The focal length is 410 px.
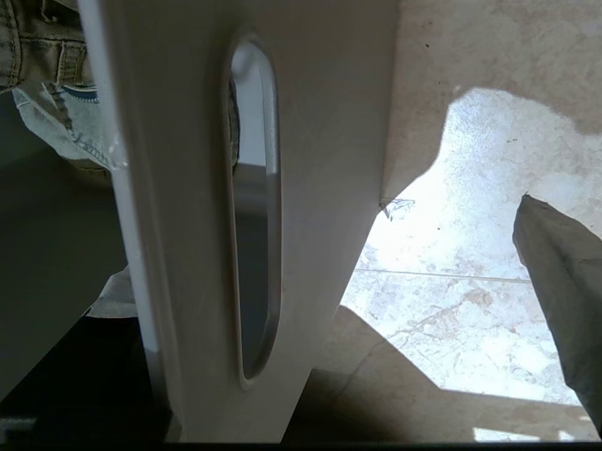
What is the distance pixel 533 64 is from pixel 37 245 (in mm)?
388

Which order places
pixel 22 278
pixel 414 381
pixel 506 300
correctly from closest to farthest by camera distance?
pixel 22 278 → pixel 506 300 → pixel 414 381

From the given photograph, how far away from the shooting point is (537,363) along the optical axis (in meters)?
0.36

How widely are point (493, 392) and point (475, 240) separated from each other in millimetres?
173

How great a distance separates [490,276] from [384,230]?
0.337ft

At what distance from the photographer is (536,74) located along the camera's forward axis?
27.6 cm

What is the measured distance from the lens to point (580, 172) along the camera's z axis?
0.29 m

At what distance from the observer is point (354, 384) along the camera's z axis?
455 millimetres

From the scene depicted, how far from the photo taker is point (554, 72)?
0.892 ft

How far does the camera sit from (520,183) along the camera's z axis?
0.31m

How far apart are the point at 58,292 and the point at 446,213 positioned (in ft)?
0.97

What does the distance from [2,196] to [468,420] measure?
19.40 inches

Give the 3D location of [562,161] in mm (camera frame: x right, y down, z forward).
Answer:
(199, -49, 291)

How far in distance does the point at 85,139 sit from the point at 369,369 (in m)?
0.36

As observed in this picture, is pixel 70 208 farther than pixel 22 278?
Yes

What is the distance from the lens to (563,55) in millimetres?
266

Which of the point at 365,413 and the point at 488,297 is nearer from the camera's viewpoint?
the point at 488,297

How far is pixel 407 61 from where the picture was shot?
30.5cm

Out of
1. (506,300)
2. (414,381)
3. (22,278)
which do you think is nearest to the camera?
(22,278)

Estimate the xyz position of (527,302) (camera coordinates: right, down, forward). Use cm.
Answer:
(20.3, 6.9, 34.4)

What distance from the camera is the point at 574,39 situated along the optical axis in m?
0.26

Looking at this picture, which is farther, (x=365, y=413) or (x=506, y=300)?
(x=365, y=413)

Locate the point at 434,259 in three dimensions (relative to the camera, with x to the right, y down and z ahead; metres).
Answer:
(0.123, 0.031, 0.360)
